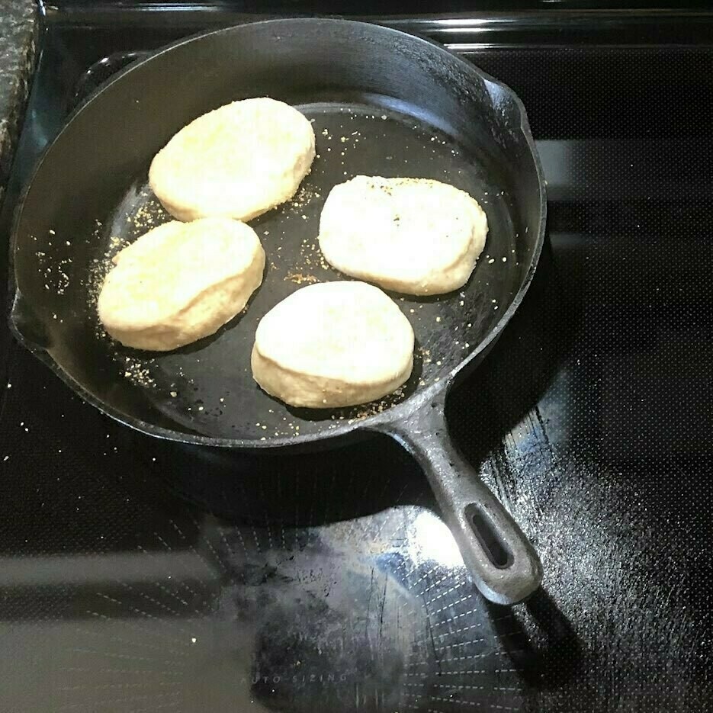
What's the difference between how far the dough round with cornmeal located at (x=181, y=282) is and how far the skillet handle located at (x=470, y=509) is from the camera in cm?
11.4cm

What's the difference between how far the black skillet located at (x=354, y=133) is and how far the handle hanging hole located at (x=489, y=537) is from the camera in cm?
19.5cm

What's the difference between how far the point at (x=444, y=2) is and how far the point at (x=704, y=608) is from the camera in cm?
18.8cm

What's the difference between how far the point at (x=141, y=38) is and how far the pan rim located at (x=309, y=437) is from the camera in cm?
23.0cm

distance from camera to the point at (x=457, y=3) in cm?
81.2cm

